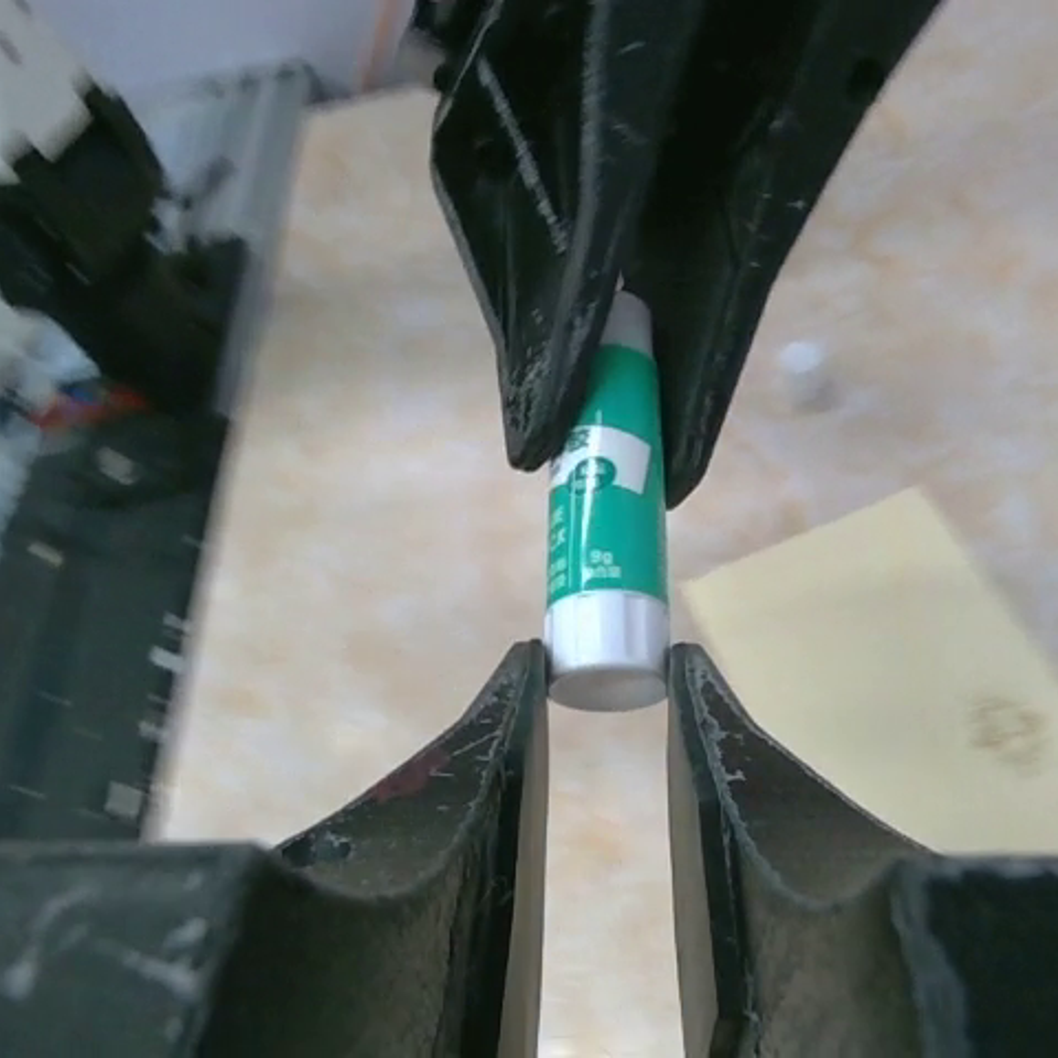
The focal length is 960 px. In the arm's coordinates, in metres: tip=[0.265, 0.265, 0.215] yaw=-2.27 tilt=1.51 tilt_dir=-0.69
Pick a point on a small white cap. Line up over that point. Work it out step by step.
Small white cap: at (602, 627)
Spot straight below the gripper: (614, 667)
Gap right in the image ≈ 0.001 m
Gap up in the image ≈ -0.002 m
Image right, in the arm's axes = (cos(yaw), sin(yaw)) = (cos(-2.27), sin(-2.27)) = (-0.644, -0.765)
Image up, in the arm's axes = (-sin(yaw), cos(yaw)) = (0.765, -0.644)
Move = gap right · image right + gap up · image up = 0.001 · (-0.644, -0.765) + (-0.002) · (0.765, -0.644) = (-0.002, 0.001) m
Target = tip + move = (0.265, 0.265) + (-0.002, 0.001) = (0.263, 0.266) m
Length of the move = √((-0.002)² + 0.001²) = 0.002 m
Lined up before moving (within 0.02 m)? 0.002 < 0.02, so yes
